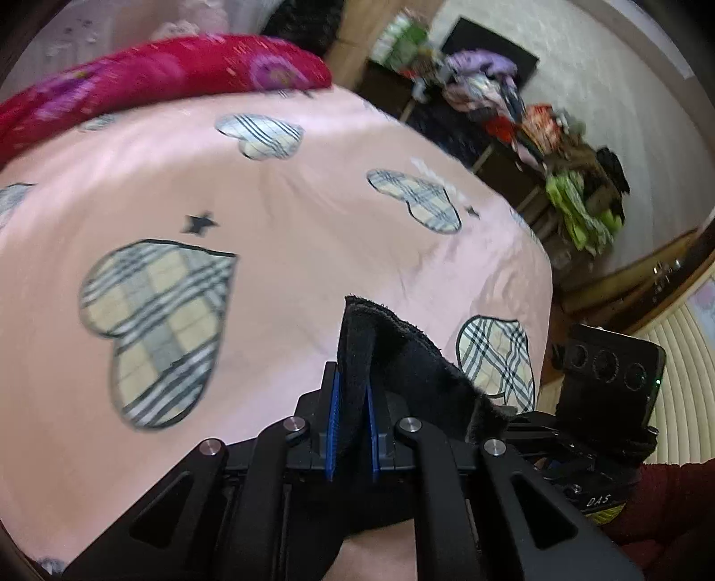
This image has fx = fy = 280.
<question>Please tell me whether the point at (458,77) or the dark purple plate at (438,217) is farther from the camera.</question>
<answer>No dark purple plate visible.</answer>
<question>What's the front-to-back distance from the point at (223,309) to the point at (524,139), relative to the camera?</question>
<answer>About 1.056 m.</answer>
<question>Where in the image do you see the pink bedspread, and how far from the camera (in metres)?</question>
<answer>(313,232), 0.376 m</answer>
